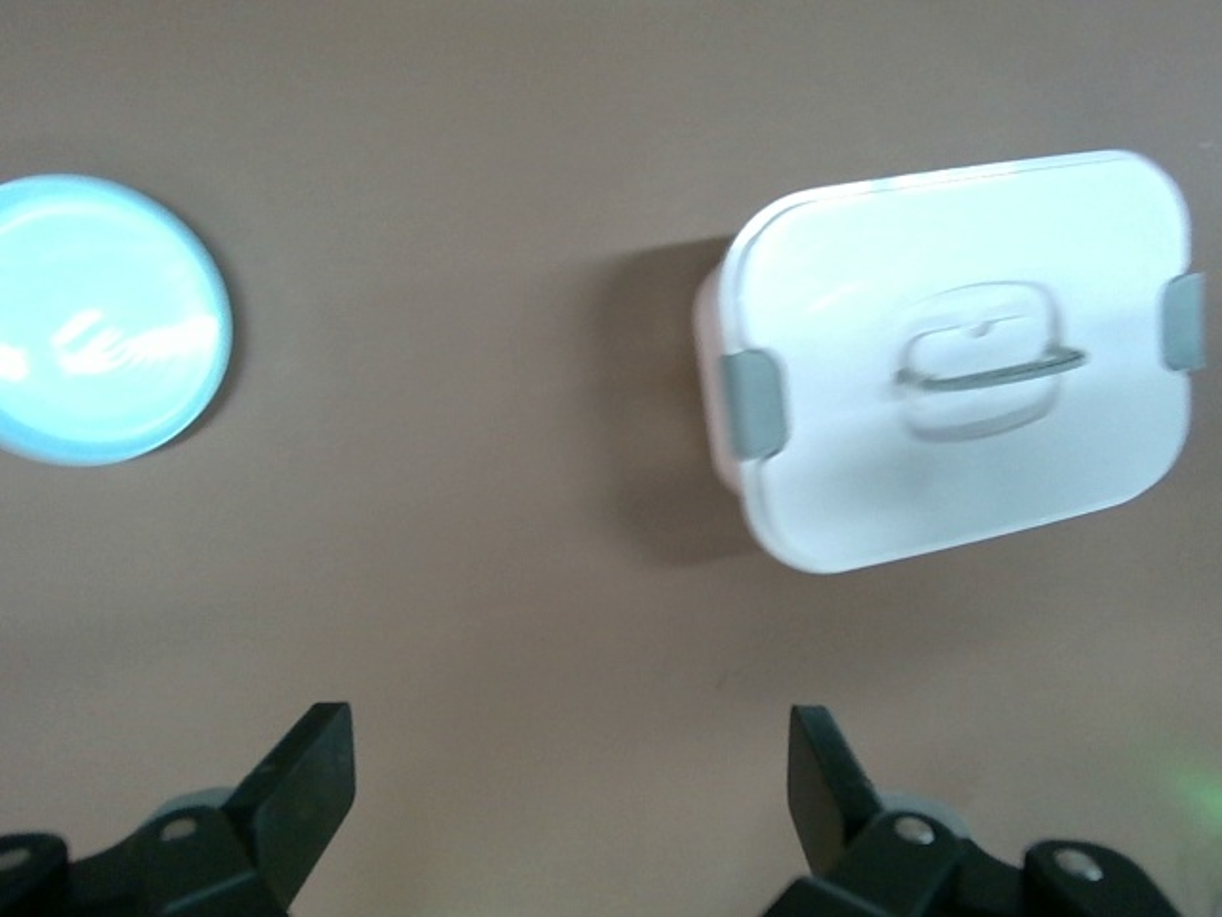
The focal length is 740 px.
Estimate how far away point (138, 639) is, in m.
0.539
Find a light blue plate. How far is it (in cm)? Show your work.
Position in the image: (117, 325)
Edge pixels: (116, 186), (116, 461)
Size in the image = 461 - 186 = 275 px
Physical size ≈ 18.2 cm
Depth = focal length · physical size / size in the image = 740 · 18.2 / 275 = 49.0 cm
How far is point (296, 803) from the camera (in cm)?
12.5
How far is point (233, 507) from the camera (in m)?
0.538
